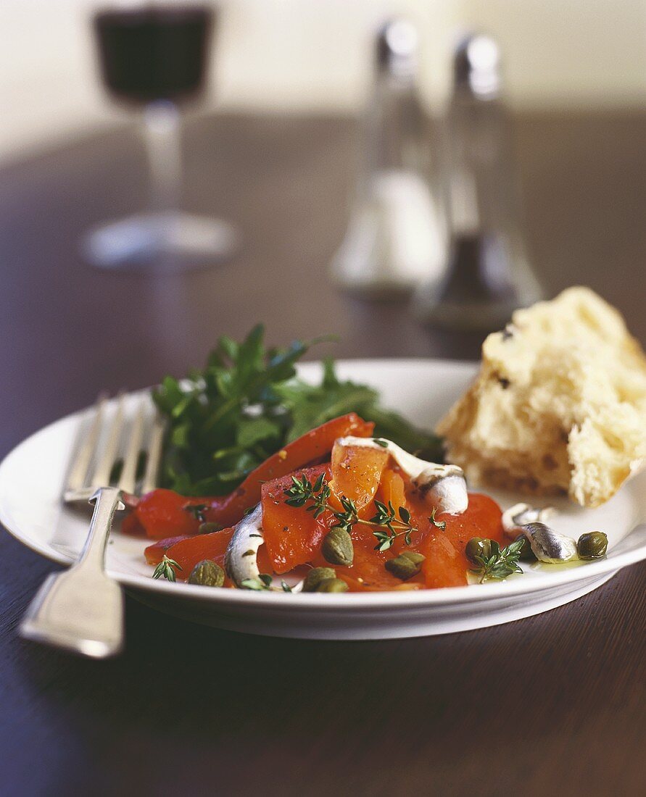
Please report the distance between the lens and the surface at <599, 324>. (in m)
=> The surface at <599, 324> appears at a camera distance of 0.695 m.
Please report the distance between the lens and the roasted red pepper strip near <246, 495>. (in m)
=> The roasted red pepper strip near <246, 495> appears at a camera distance of 0.587 m.
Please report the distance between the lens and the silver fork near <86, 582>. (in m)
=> The silver fork near <86, 582> appears at a camera distance of 0.489 m.
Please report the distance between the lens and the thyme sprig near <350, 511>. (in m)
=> The thyme sprig near <350, 511> appears at a camera distance of 0.544 m.
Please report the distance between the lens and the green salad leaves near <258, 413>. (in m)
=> The green salad leaves near <258, 413> appears at a camera distance of 0.685 m.
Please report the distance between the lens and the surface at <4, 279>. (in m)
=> The surface at <4, 279> appears at a camera distance of 0.999 m.
